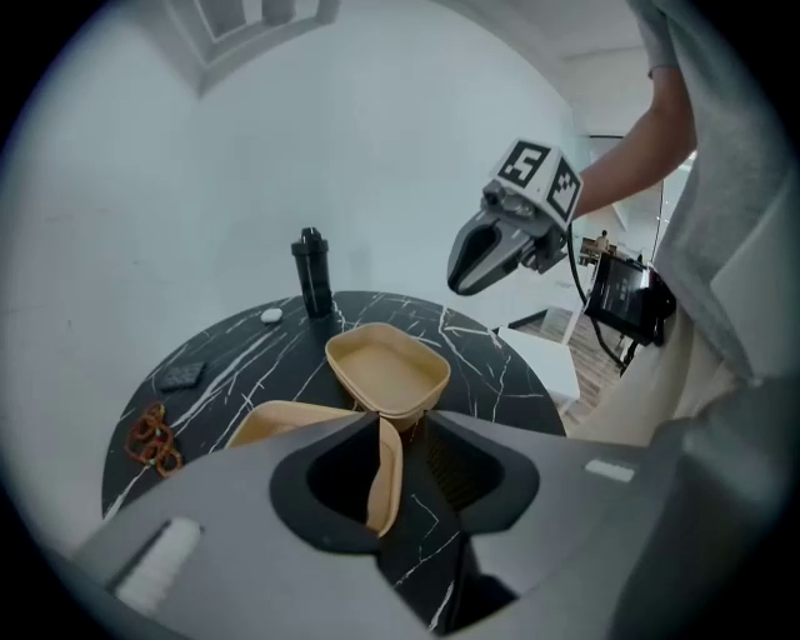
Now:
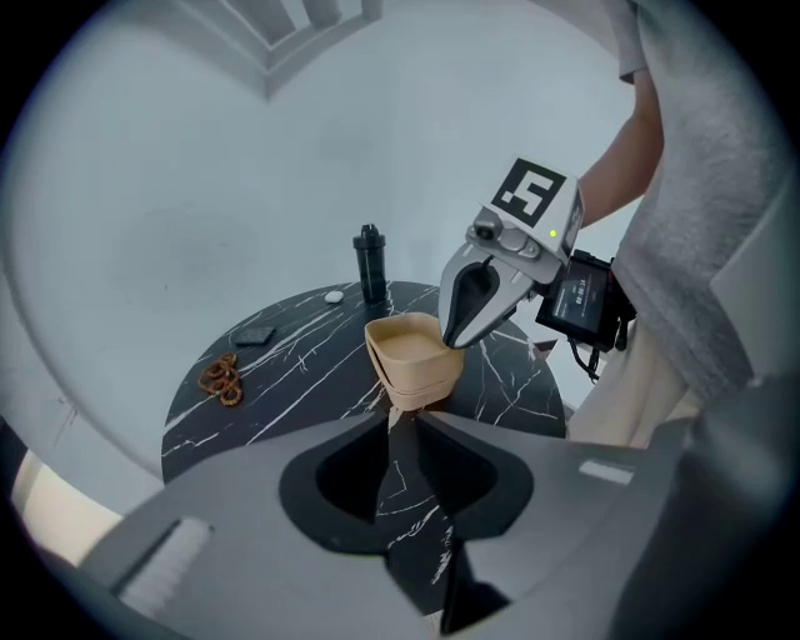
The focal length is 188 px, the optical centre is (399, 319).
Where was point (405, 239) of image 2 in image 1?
[342, 247]
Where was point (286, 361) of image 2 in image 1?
[228, 404]
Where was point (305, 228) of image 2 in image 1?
[230, 240]
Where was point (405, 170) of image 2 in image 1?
[340, 175]
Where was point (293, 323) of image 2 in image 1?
[226, 353]
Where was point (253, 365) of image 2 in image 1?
[187, 416]
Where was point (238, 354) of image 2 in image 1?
[166, 403]
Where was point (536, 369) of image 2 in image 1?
[507, 355]
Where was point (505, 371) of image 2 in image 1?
[481, 364]
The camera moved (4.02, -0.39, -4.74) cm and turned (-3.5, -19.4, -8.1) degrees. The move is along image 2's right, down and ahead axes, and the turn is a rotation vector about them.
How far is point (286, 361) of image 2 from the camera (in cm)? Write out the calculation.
Same point in image 1: (228, 404)
Lens distortion: too large to triangulate
Estimated depth ≈ 34.0 cm
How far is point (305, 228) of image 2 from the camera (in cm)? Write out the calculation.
Same point in image 1: (230, 240)
Lens distortion: too large to triangulate
Estimated depth ≈ 75.8 cm
